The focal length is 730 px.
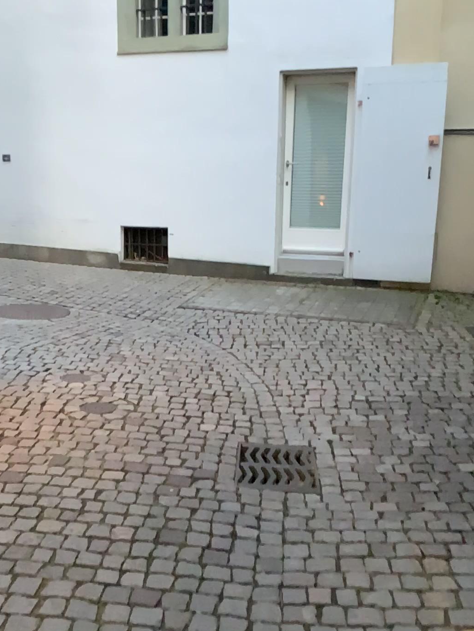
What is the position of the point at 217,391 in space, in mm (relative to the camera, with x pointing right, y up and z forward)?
(-121, -476, 4536)

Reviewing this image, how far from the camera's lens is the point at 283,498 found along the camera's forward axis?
317 centimetres

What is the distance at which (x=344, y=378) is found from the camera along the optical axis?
15.9 ft

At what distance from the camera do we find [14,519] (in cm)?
281

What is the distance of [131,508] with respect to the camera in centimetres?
298

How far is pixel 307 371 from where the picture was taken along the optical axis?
497cm

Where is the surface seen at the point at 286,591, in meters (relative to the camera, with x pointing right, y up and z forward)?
(0.17, -0.93, 2.44)

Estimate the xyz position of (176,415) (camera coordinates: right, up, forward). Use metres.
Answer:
(-0.34, -0.57, 4.11)

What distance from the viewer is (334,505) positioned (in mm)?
3109

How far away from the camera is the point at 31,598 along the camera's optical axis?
90.6 inches

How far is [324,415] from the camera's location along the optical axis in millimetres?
4199

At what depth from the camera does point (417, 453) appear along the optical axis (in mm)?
3671

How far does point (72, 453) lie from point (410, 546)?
1642 millimetres
